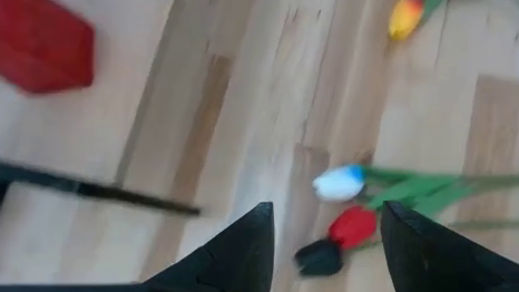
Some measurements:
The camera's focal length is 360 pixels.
- Need the left-right offset of the red vase near (8,27) wrt the fingertips. [centimeters]
- left 18.2 centimeters
- How far forward, along the gripper's axis, is the red vase near (8,27) from the tips of the jaws? [centimeters]
- approximately 12.6 centimeters
- How much should the hand move up or down, in its own frame, to line up with the red vase near (8,27)? [centimeters]
- up 5.4 centimeters
